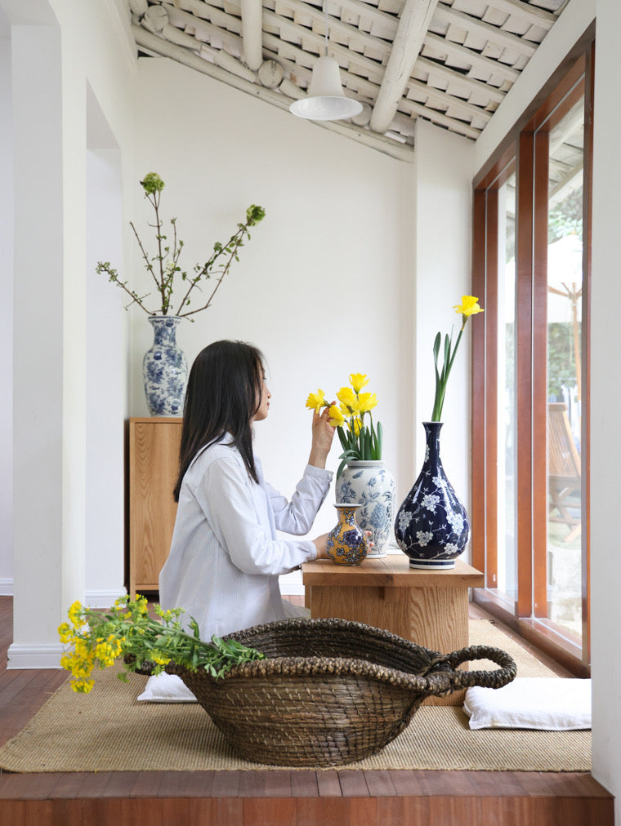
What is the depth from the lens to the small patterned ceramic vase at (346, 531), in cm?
221.9
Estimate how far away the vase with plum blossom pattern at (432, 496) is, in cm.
220.1
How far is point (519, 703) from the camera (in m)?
2.15
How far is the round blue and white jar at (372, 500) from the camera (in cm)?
232.4
